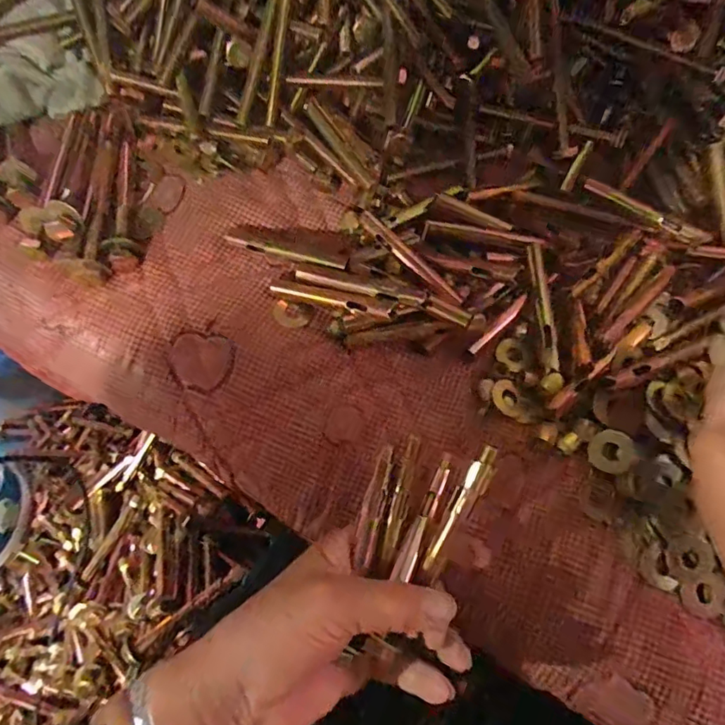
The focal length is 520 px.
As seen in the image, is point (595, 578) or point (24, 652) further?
point (24, 652)

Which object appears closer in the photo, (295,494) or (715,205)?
(295,494)

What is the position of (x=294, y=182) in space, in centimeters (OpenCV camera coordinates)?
(-4.8, -12.8, 37.4)

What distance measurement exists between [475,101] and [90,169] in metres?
0.27

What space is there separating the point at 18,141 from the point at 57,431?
1.687ft

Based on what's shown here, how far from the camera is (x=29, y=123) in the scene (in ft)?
1.20

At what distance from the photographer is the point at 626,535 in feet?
0.95

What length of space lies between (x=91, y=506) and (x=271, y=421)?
446 mm

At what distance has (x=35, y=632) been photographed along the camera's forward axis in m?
0.58

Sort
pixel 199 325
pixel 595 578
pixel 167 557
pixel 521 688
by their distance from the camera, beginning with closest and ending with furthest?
1. pixel 595 578
2. pixel 199 325
3. pixel 521 688
4. pixel 167 557

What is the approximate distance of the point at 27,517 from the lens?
71.3 cm

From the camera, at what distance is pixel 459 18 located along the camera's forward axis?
360mm

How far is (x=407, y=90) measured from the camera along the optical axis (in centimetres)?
36.2

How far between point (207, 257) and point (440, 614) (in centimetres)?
25.0

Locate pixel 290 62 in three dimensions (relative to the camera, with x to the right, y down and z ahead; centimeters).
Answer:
(-5.0, -20.8, 36.3)

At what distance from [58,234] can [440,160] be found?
0.843 feet

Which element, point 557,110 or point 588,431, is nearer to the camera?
point 588,431

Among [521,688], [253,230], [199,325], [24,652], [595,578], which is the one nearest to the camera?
[595,578]

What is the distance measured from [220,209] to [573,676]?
0.35 m

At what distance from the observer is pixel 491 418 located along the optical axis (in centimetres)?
31.5

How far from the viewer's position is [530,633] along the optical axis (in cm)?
28.4

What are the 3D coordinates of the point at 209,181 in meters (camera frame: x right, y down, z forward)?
(-0.108, -0.128, 0.370)

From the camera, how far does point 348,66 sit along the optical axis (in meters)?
0.38
